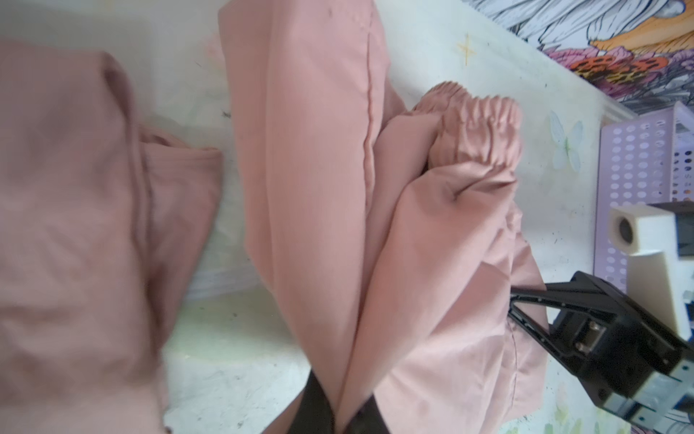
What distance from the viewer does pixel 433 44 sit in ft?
0.874

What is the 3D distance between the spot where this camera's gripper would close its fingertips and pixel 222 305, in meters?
0.121

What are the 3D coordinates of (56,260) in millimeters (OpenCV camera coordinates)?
(-141, 24, 122)

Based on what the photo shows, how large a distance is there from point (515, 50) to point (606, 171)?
286mm

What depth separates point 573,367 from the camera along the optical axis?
0.204 meters

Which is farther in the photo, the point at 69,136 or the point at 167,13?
the point at 167,13

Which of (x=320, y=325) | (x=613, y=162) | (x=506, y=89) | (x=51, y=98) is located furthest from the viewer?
(x=613, y=162)

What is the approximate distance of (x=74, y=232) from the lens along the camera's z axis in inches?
4.86

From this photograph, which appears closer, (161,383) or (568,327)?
(161,383)

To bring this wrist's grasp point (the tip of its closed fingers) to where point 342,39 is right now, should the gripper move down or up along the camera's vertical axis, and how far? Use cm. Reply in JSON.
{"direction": "up", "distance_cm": 11.4}

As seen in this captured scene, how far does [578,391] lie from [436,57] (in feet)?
1.843

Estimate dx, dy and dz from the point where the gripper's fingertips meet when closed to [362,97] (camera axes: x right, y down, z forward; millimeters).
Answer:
(10, -94, 6)

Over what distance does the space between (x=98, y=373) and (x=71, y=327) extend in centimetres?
2.6

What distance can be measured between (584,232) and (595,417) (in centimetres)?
32.2

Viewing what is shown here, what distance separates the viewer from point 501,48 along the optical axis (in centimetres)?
31.7

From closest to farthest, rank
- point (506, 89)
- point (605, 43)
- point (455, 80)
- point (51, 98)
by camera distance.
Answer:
point (51, 98), point (455, 80), point (506, 89), point (605, 43)

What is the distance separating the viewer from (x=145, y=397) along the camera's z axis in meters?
0.135

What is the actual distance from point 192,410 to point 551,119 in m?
0.537

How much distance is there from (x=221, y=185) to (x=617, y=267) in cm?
60.4

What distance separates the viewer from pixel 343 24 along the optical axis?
0.322ft

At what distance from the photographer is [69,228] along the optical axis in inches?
4.83

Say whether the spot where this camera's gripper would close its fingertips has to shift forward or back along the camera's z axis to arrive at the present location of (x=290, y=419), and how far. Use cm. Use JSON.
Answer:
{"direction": "back", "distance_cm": 3.3}

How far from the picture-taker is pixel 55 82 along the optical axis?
11.3cm

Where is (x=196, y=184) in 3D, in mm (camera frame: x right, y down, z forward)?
(-94, -15, 161)

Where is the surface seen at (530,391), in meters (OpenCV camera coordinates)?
(0.180, 0.161, 0.229)

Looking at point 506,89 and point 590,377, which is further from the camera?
point 506,89

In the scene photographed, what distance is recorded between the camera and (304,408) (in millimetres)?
61
